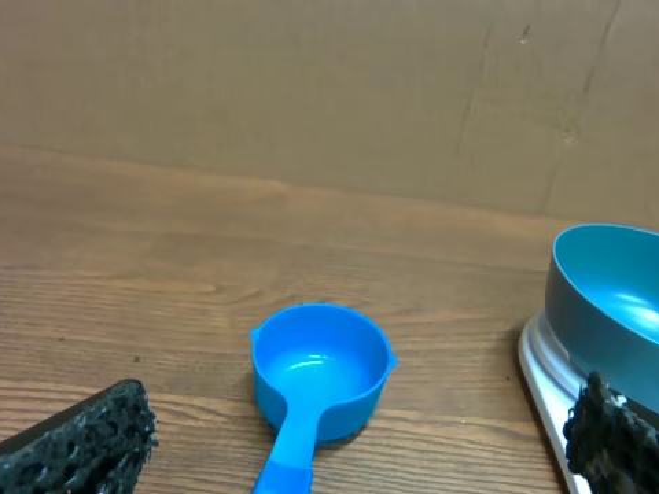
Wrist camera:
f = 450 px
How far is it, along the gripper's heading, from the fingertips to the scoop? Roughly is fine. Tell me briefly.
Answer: 7 inches ahead.
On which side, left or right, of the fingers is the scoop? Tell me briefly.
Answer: For the scoop, it's left.
